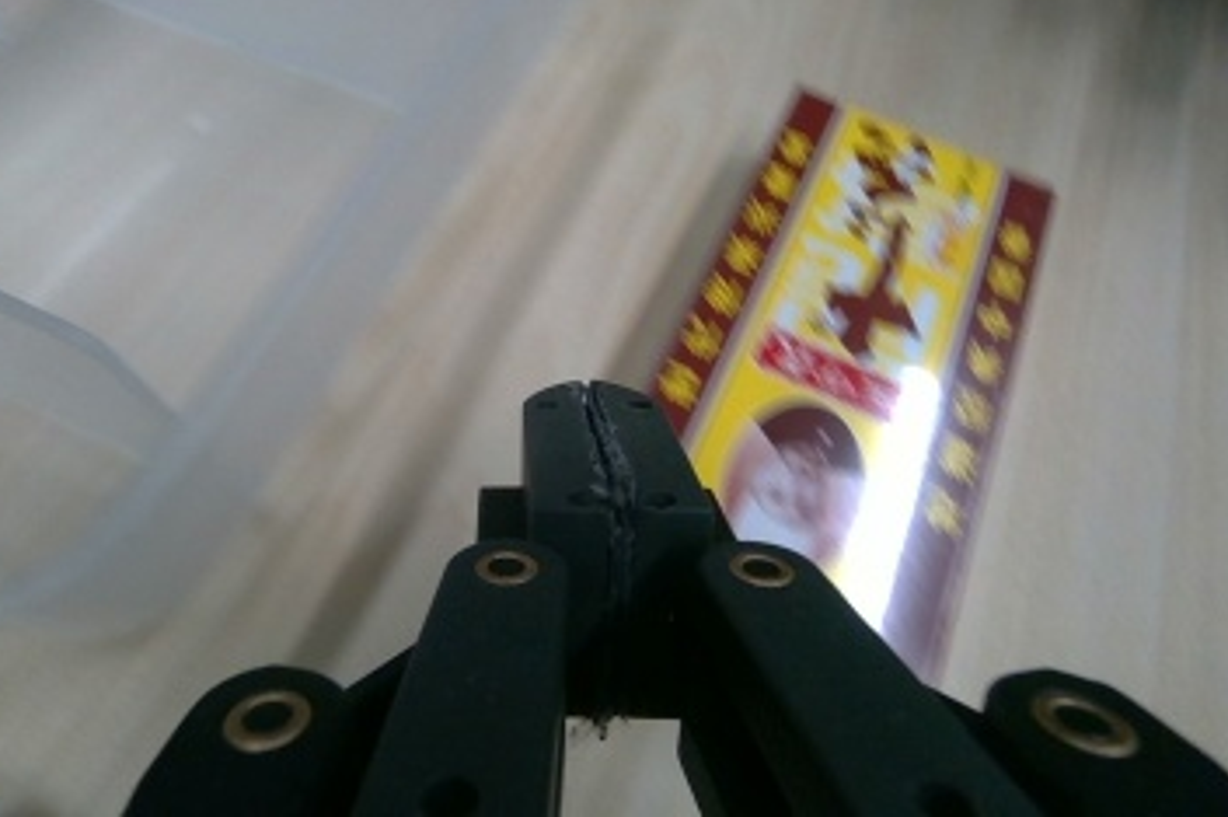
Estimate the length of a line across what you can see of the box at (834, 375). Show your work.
Physical size: about 5.7 cm
Edges: (680, 331), (996, 421)
Apparent size = sqrt((996 - 680)^2 + (421 - 331)^2) = 329 px
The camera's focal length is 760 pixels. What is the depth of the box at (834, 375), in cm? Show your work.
Depth = focal length * physical size / apparent size = 760 * 5.7 / 329 = 13.2 cm
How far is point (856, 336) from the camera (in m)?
0.14
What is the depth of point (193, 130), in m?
0.18
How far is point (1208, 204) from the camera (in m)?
0.19
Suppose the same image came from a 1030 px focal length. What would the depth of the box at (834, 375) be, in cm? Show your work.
Depth = focal length * physical size / apparent size = 1030 * 5.7 / 329 = 17.8 cm
